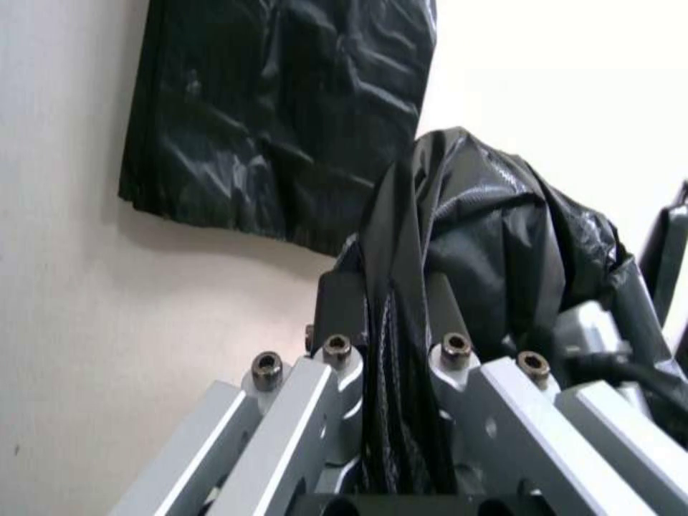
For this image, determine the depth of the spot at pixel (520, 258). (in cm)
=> approx. 16.9 cm
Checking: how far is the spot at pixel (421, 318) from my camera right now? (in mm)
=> approx. 111 mm
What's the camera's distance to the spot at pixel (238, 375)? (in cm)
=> approx. 45.6 cm
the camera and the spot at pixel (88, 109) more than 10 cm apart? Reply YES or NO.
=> YES
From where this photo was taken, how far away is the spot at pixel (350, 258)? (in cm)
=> approx. 14.2 cm
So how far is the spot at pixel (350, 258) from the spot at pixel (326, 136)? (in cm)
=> approx. 27.4 cm
